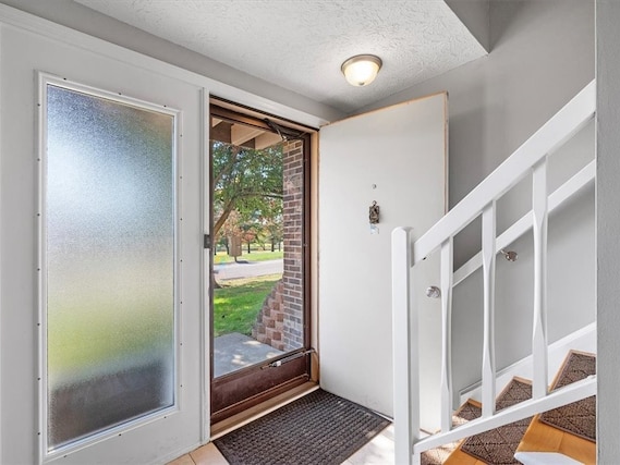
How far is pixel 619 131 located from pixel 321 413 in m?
2.20

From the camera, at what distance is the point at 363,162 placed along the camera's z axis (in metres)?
2.33

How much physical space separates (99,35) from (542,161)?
194 cm

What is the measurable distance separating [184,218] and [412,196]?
54.3 inches

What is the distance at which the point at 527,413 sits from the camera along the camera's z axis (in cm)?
104

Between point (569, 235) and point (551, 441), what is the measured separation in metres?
1.03

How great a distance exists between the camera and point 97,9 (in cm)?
154

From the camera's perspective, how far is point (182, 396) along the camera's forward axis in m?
1.85

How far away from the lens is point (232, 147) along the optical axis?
223 cm

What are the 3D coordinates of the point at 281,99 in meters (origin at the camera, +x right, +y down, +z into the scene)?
(-0.20, -0.94, 2.34)

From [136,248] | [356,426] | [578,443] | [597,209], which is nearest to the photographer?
[597,209]

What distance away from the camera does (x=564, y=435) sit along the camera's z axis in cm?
121

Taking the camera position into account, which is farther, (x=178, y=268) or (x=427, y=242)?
(x=178, y=268)

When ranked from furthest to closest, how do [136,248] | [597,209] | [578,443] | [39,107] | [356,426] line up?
[356,426] > [136,248] > [39,107] > [578,443] > [597,209]

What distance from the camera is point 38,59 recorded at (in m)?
1.40

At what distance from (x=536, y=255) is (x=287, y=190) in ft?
6.04

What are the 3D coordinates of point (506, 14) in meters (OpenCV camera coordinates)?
(1.15, -1.28, 1.94)

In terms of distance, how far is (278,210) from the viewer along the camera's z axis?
8.31ft

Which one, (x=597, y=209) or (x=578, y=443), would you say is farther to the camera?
(x=578, y=443)

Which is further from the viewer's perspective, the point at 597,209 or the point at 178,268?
the point at 178,268

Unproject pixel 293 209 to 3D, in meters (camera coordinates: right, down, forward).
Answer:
(-0.13, -0.18, 2.64)

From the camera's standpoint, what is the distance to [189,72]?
184cm

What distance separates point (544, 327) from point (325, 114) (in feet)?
6.95
